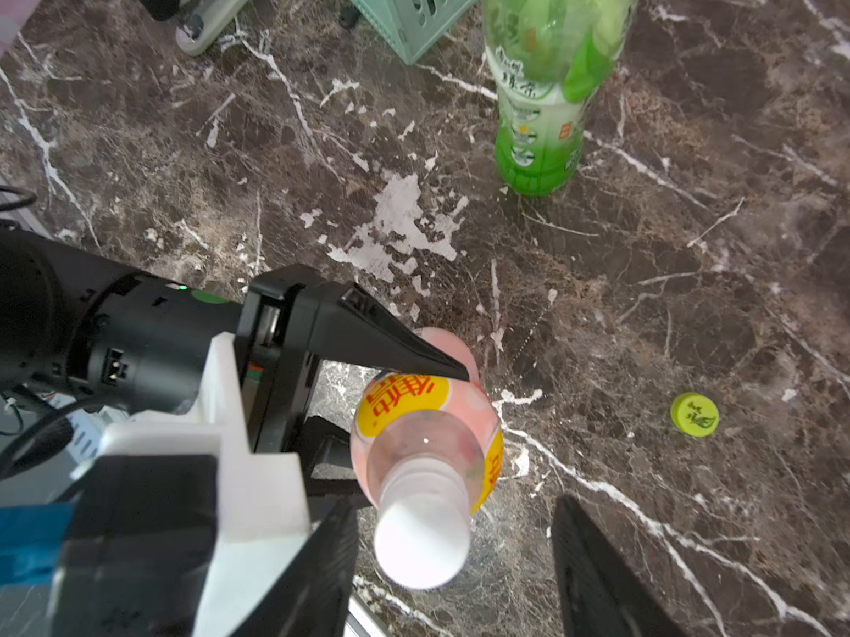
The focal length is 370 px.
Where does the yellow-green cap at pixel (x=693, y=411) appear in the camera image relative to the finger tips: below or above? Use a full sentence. In the camera image, the yellow-green cap at pixel (x=693, y=411) is above the finger tips.
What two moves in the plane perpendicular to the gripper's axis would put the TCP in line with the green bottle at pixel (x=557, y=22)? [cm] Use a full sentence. To center the green bottle at pixel (x=557, y=22) on the tool axis, the gripper moves 4.0 centimetres right and 11.8 centimetres up.
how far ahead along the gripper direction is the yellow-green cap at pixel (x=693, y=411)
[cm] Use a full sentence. The gripper's remaining advance to be level with the yellow-green cap at pixel (x=693, y=411) is 16.1 centimetres.
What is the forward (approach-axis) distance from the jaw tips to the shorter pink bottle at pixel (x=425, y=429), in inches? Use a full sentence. In the gripper's forward direction, the gap from the tips to the shorter pink bottle at pixel (x=425, y=429) measures 1.8 inches.
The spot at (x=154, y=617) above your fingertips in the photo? No.
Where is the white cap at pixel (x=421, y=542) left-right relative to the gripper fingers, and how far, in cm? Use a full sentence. The arm's lateral step to align the jaws with the white cap at pixel (x=421, y=542) is 1.0 centimetres left.
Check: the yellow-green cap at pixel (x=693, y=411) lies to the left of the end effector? No
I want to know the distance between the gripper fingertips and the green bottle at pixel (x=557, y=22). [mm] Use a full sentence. The distance separating the green bottle at pixel (x=557, y=22) from the fingertips is 171 millimetres.
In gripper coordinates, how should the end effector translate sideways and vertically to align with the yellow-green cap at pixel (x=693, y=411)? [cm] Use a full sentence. In the gripper's frame, pointing the fingers straight at the yellow-green cap at pixel (x=693, y=411) calls for a shift of 18.4 centimetres right and 10.5 centimetres down.
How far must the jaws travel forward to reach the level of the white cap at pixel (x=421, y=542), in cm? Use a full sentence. To be level with the white cap at pixel (x=421, y=542), the gripper must still advance 0.7 centimetres.
